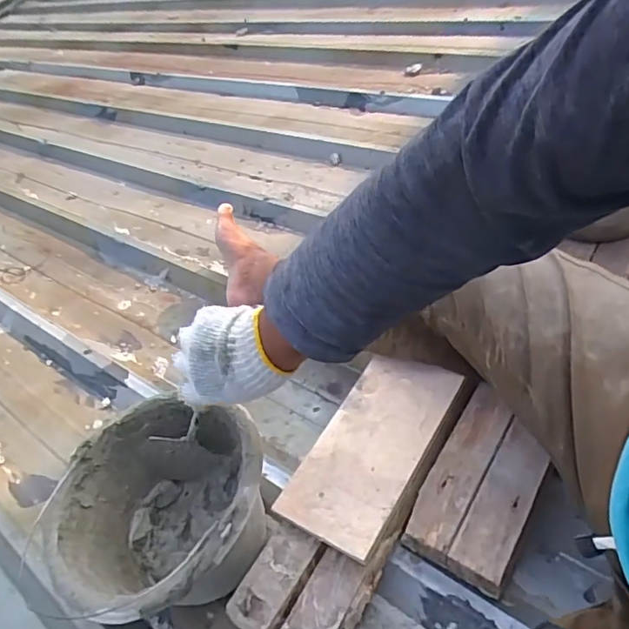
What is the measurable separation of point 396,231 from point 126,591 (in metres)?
0.471

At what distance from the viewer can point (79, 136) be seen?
169.5 centimetres

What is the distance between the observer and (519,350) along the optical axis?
0.539m

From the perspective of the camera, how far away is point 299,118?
151.9 centimetres

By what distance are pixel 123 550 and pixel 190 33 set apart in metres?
2.189

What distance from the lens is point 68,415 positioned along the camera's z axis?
2.877 ft

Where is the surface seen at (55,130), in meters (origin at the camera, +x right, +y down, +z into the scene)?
(-0.865, -0.616, 1.780)

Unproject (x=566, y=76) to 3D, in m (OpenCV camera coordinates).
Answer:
(0.116, -0.110, 0.246)

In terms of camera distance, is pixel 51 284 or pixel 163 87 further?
pixel 163 87

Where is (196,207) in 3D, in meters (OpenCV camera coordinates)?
(-0.285, -0.258, 1.285)

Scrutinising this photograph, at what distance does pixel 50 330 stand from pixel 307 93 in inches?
41.96

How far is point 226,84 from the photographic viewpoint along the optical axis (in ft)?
5.839

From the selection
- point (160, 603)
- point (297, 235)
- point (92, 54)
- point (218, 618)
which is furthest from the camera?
point (92, 54)

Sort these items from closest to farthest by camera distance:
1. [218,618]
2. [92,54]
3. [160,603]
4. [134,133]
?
[160,603] < [218,618] < [134,133] < [92,54]

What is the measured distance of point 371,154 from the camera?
4.131ft

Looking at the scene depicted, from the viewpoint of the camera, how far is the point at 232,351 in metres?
0.480

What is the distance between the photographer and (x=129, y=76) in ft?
6.651

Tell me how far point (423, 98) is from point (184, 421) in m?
1.151

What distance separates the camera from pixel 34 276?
1224mm

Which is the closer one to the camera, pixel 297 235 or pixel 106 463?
pixel 106 463

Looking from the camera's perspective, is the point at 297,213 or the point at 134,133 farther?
the point at 134,133

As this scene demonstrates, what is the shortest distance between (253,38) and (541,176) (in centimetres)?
211.1

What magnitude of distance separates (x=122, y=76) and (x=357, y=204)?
2023 millimetres
